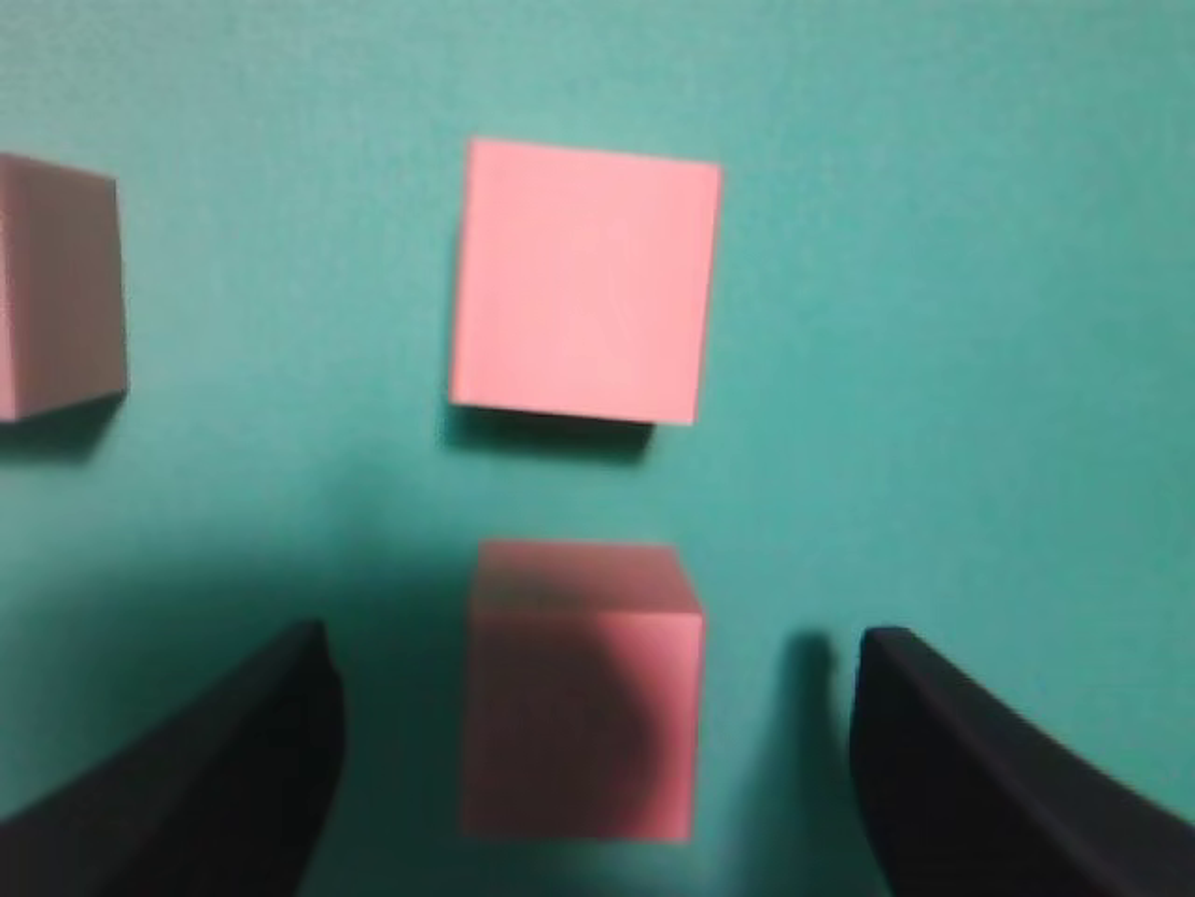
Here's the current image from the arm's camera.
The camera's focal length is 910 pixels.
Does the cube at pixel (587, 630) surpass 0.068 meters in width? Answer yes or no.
no
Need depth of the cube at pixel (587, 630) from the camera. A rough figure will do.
0.11 meters
